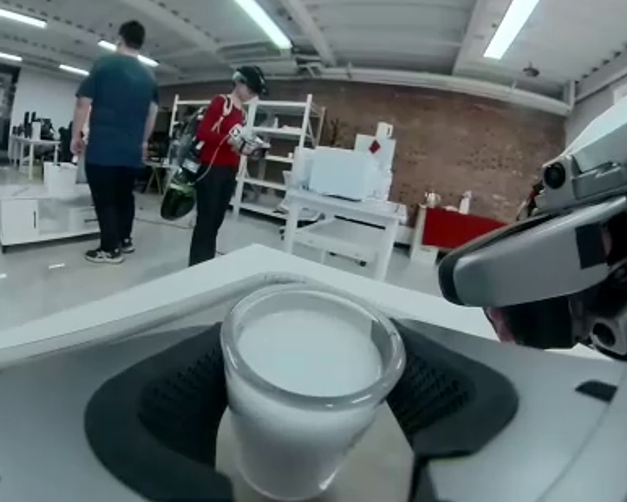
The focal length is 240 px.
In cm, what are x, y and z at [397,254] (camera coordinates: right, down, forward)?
(119.8, 6.9, 348.4)

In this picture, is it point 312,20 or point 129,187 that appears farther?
point 312,20

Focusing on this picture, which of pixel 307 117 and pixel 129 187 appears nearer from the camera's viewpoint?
pixel 129 187

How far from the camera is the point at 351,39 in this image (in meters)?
2.65

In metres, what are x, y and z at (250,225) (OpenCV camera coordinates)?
(-0.928, -0.369, 3.574)

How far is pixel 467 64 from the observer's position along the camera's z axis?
2.57 metres

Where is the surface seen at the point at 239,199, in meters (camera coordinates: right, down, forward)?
(-1.208, -0.823, 3.838)

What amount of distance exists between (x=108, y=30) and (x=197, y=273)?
5.61m

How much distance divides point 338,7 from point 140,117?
8.420ft

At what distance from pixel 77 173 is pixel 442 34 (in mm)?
4425

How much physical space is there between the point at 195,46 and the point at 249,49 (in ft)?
3.89

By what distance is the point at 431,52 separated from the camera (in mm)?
2552

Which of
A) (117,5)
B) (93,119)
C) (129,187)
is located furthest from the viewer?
(117,5)

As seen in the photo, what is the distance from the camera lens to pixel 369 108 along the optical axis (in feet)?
11.40

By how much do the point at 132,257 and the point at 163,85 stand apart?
5.51 m

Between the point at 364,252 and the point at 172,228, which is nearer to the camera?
the point at 364,252

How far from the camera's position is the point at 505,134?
9.432 ft

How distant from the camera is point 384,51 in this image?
2792 millimetres

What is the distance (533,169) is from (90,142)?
16.847 ft

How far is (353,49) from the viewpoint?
9.561 ft

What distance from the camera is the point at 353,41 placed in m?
2.69

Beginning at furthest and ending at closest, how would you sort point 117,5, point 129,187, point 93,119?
point 117,5
point 129,187
point 93,119

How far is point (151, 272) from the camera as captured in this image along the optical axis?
5.613 feet
